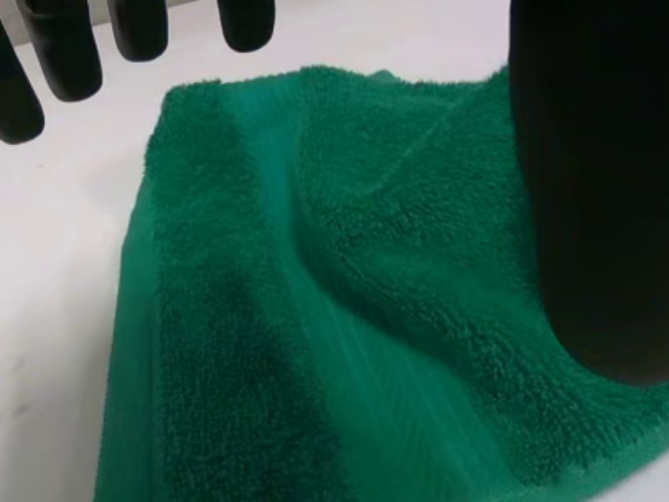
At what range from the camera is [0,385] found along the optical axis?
10.49 inches

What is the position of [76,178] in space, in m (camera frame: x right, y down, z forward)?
(-0.164, -0.046, 0.398)

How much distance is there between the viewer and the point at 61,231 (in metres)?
0.353

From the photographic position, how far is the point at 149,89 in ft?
1.645

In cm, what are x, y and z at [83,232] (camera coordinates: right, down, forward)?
(-14.1, -1.0, 35.1)

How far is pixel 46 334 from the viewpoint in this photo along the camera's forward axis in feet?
0.951

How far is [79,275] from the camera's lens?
32.3 cm

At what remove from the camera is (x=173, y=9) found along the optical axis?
0.703 metres

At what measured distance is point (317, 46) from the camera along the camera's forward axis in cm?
54.7

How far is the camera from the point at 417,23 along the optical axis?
58.3 cm

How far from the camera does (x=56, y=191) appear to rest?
0.387 meters
